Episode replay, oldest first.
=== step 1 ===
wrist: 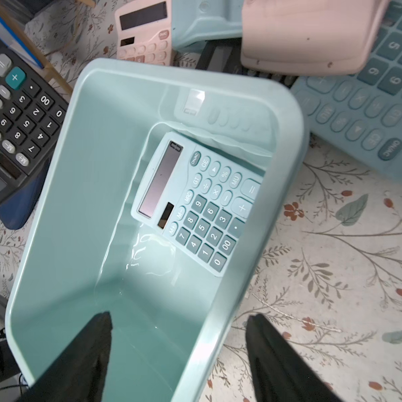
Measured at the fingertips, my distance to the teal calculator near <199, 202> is 18.6 cm.
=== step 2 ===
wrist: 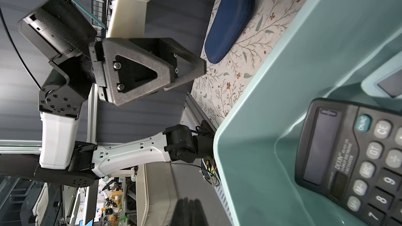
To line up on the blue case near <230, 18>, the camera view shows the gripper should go up.
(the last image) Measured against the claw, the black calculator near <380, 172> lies right.
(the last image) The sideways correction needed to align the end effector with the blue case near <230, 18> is 9.4 cm right.
